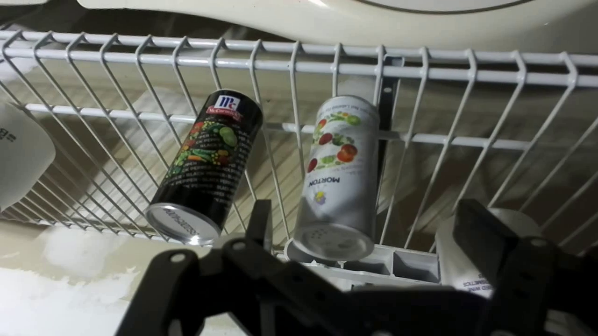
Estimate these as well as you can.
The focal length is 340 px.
Input: wondering how long the black pepper can is
(in millimeters) Just the number.
Output: 97
Input: i wonder if the black pepper can is wider than 80 mm
Reply YES or NO.
Output: NO
